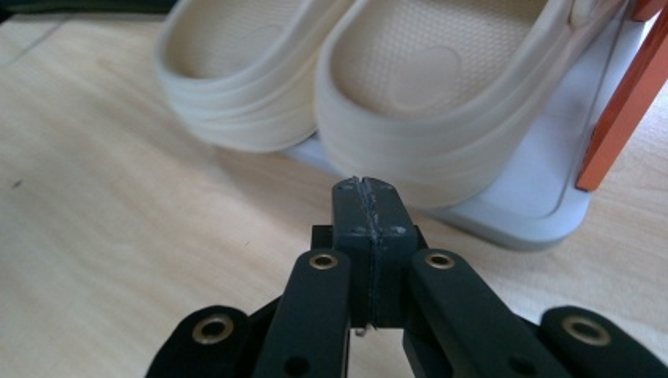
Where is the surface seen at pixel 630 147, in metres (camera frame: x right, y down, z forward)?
(0.137, -0.019, 0.157)

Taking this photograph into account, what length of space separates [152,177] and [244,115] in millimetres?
93

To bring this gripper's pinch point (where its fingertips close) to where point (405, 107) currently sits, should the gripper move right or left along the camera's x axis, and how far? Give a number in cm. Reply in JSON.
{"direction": "right", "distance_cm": 2.1}

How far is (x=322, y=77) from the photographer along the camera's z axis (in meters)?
0.128

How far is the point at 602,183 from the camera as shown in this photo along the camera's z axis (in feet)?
0.499

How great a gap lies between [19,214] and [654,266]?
331mm

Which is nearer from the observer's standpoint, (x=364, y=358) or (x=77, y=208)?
(x=364, y=358)

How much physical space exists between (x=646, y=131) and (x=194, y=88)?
205mm

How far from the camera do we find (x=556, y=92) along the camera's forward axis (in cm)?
16.6

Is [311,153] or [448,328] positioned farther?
[311,153]

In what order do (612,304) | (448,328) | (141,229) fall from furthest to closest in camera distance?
(141,229), (612,304), (448,328)

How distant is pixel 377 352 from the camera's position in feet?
0.450

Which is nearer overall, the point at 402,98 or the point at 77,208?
the point at 402,98

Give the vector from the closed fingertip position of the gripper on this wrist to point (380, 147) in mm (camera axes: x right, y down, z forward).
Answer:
(8, -21, 7)

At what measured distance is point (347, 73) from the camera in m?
0.139

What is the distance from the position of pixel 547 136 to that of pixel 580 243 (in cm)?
4.9

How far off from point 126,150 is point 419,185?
192 millimetres

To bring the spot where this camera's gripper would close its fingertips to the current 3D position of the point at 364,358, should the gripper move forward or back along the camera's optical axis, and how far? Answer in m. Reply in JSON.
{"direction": "forward", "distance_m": 0.024}

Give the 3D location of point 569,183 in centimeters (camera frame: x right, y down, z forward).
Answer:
(9.9, -0.2, 14.2)

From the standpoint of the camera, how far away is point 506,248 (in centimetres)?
14.7

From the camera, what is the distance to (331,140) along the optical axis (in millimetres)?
136

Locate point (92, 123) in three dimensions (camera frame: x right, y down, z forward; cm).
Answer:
(-17.0, -4.6, 24.0)

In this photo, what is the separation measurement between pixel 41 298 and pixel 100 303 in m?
0.037

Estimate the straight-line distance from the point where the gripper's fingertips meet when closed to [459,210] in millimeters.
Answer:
57

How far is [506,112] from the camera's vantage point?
11.5cm

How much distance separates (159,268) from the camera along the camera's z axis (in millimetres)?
175

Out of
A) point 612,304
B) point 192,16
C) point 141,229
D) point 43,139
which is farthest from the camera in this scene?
point 43,139
